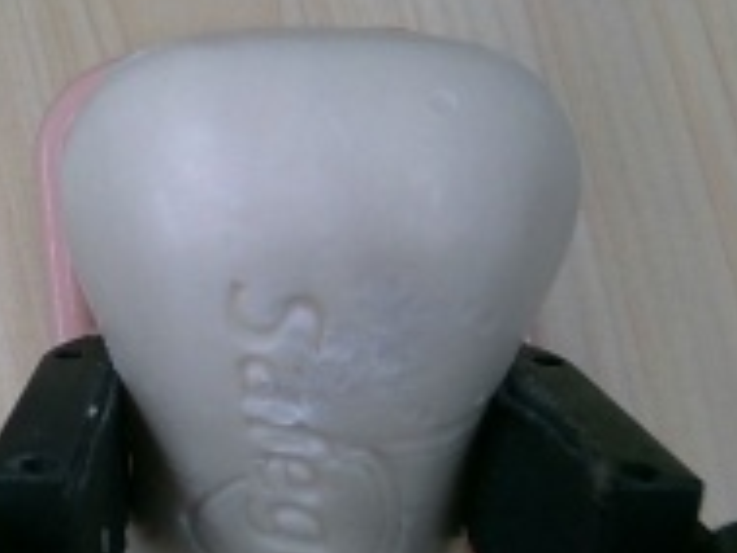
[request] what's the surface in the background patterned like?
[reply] It has a light wood-grain pattern.
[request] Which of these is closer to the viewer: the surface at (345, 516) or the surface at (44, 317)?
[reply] surface at (345, 516)
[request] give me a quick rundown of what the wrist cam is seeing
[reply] A smooth, pale object with raised or embossed lettering fills most of the view, with a black gripper finger on either side of it. Something pink shows along its left edge. Everything sits on a light surface with a wood-grain look.
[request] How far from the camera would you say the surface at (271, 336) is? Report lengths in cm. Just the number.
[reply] 7.8
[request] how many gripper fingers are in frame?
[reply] Two
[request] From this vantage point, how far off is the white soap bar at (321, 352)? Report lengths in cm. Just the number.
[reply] 7.9
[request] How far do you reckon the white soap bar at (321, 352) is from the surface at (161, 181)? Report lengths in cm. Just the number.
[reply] 2.2
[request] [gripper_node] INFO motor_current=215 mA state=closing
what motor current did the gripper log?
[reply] The gripper logged a motor current of 215 mA.
